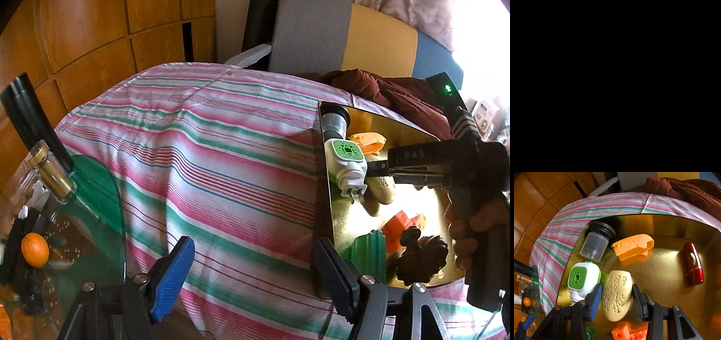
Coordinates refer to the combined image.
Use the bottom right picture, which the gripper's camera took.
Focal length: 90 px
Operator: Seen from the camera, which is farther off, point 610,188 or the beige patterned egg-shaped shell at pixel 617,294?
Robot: Point 610,188, by depth.
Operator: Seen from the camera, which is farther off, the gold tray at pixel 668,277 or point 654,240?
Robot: Point 654,240, by depth.
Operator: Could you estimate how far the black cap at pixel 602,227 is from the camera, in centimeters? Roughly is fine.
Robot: I'd say 14 cm.
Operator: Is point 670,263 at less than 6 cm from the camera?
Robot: Nope.
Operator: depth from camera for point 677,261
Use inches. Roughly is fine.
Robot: It's 5 in away.
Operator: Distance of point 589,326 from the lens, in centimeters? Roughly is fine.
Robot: 12 cm from the camera.
